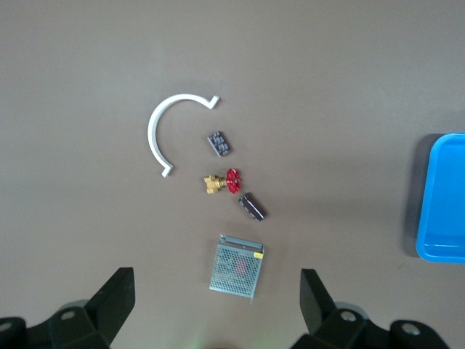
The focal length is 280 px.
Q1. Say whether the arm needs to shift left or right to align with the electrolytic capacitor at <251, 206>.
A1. right

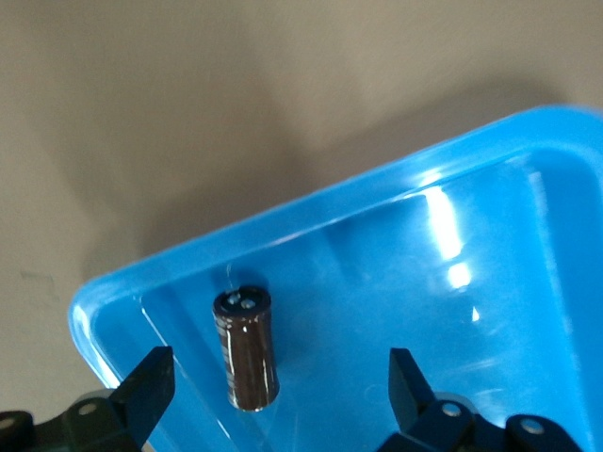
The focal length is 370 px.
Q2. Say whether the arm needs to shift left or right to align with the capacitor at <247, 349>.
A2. left

